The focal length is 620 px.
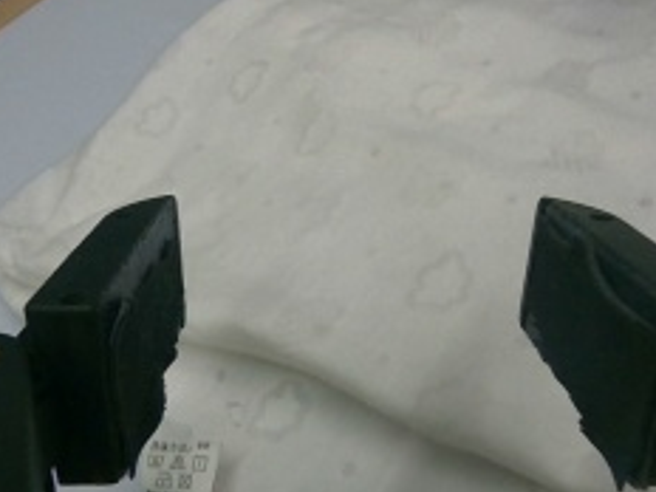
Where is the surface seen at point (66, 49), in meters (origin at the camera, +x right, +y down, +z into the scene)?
(-0.136, -0.102, 0.317)

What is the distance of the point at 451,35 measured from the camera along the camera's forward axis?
8.54 inches

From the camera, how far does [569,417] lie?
0.14m

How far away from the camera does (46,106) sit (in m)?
0.28

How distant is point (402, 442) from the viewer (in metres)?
0.14

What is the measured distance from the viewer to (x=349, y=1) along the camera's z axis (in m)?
0.24

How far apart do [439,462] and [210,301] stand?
80 mm

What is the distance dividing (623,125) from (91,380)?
0.17 metres

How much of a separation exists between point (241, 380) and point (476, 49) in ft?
0.45

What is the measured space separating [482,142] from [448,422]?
0.09 m

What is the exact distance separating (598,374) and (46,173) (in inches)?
8.45

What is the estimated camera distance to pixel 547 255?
0.10m

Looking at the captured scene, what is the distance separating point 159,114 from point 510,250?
136mm

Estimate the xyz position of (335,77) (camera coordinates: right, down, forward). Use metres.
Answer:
(0.002, -0.057, 0.212)

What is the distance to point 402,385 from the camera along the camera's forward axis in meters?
0.15

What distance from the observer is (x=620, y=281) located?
8.1cm

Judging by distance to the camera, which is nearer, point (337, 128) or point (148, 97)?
point (337, 128)

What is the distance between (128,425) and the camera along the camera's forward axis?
0.253 ft

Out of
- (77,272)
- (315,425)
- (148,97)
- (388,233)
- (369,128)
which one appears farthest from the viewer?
(148,97)

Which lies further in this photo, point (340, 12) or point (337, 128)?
point (340, 12)

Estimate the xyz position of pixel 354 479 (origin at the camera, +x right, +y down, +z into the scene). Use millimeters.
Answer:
(6, 54, 140)

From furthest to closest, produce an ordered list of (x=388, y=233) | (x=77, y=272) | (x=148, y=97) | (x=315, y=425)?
(x=148, y=97), (x=388, y=233), (x=315, y=425), (x=77, y=272)

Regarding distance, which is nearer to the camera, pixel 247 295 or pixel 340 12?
pixel 247 295
